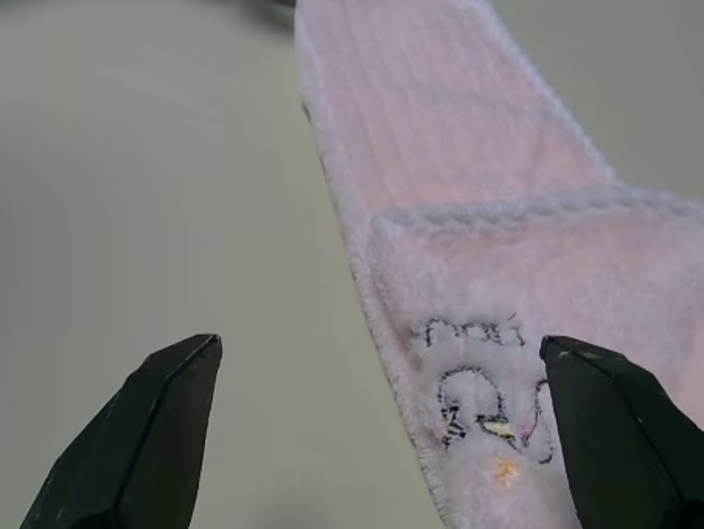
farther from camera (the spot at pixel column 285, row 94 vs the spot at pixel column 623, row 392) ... the spot at pixel column 285, row 94
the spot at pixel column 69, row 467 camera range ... 3.1 inches
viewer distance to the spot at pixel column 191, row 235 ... 9.1 inches
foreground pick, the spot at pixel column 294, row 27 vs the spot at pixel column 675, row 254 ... the spot at pixel column 675, row 254
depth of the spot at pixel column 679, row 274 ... 8.1 inches
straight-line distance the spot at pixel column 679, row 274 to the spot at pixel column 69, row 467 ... 7.7 inches
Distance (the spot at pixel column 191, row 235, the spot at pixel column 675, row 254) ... 6.7 inches
